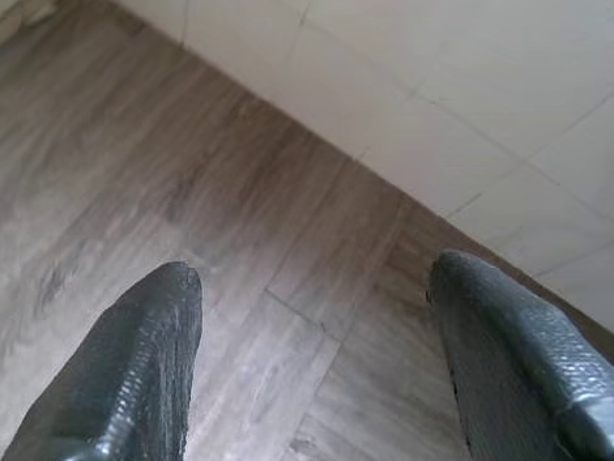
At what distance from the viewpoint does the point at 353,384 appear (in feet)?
2.661

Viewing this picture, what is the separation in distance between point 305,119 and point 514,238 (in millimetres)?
424

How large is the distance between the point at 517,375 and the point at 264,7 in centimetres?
83.0

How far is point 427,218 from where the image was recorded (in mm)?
987

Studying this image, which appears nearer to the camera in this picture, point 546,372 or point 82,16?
point 546,372

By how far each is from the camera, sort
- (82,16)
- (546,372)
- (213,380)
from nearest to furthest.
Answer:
(546,372) < (213,380) < (82,16)

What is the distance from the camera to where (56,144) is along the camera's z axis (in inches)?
32.70

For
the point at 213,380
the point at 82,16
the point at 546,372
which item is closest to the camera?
the point at 546,372

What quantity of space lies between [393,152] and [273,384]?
438 mm

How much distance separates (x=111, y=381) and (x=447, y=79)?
0.760 meters

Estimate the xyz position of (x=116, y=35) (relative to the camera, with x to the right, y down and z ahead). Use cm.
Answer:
(-34.5, -35.2, 94.4)

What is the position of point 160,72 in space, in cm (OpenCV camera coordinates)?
(-26.4, -28.3, 93.9)

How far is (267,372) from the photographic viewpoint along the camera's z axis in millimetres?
774

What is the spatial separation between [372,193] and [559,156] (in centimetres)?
31.4

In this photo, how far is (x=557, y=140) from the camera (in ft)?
2.451

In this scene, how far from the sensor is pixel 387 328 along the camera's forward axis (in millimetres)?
873

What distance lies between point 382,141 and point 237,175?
0.254 meters

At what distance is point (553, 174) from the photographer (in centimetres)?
79.6

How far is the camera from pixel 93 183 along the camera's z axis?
821 mm

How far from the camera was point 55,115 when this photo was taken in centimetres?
84.9

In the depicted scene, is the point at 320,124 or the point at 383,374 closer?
the point at 383,374

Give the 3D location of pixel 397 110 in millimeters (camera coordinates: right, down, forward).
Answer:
(140, -187, 843)

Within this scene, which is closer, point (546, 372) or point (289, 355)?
point (546, 372)
